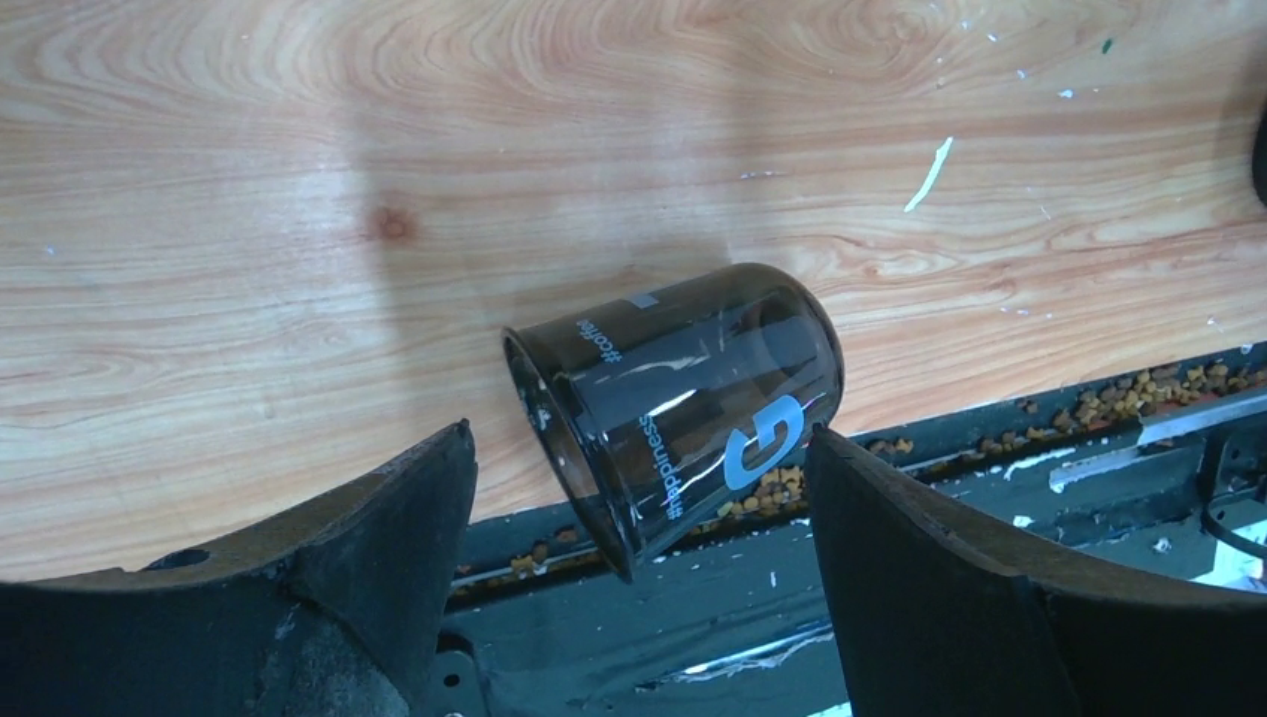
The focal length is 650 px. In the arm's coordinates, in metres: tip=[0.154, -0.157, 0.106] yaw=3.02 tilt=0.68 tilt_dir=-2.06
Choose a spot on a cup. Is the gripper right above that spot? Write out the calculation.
Cup: pixel (679, 384)
Where the gripper would land: (619, 414)
Gap right in the image ~ 0.019 m
Gap up in the image ~ 0.004 m
Image right, in the arm's axes = (cos(yaw), sin(yaw)) = (cos(3.02), sin(3.02)) = (-0.993, 0.121)
Image up, in the arm's axes = (-sin(yaw), cos(yaw)) = (-0.121, -0.993)
Move = gap right * image right + gap up * image up = 0.019 * (-0.993, 0.121) + 0.004 * (-0.121, -0.993) = (-0.019, -0.002) m
New position = tip + move = (0.154, -0.157) + (-0.019, -0.002) = (0.135, -0.159) m
Distance to move = sqrt((-0.019)**2 + (-0.002)**2) = 0.019 m
Lined up (within 0.02 m)? 0.019 < 0.02, so yes
